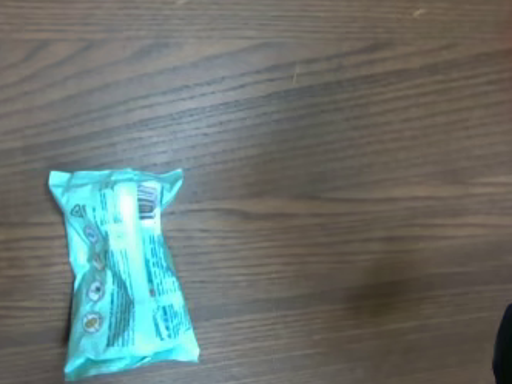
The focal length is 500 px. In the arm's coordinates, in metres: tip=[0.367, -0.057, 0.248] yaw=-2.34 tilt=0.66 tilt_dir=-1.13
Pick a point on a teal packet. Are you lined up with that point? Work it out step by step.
Teal packet: at (131, 321)
Spot straight below the gripper: (125, 263)
Gap right in the image: about 0.005 m
Gap up in the image: about -0.034 m
Image right, in the arm's axes = (cos(yaw), sin(yaw)) = (cos(-2.34), sin(-2.34)) = (-0.696, -0.718)
Image up, in the arm's axes = (-sin(yaw), cos(yaw)) = (0.718, -0.696)
Move = gap right * image right + gap up * image up = 0.005 * (-0.696, -0.718) + (-0.034) * (0.718, -0.696) = (-0.028, 0.020) m
Target = tip + move = (0.367, -0.057) + (-0.028, 0.020) = (0.339, -0.037) m
Distance to move = sqrt((-0.028)^2 + 0.020^2) = 0.034 m
Lined up (within 0.02 m)? 0.034 >= 0.02, so no
